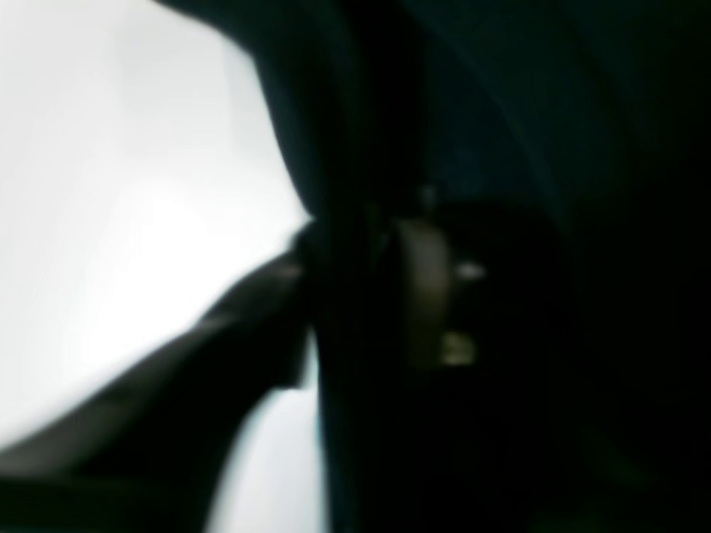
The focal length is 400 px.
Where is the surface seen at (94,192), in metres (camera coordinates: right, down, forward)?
(-0.085, -0.024, 0.133)

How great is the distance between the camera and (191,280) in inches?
5.12

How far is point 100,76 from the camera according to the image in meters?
0.130

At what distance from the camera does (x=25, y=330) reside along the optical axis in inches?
5.60

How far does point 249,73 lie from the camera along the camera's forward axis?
0.120 m

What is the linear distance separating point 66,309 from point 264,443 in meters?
0.081

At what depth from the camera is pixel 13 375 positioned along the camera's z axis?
0.475 ft

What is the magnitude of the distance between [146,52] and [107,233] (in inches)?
2.29

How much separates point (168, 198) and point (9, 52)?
74 mm

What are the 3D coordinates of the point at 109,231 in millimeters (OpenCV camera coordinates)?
(-80, -11, 133)

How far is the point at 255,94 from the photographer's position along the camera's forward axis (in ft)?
0.396

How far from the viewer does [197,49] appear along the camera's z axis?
0.406 ft

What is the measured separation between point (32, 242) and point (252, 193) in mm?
81

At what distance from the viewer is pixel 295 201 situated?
12.1cm
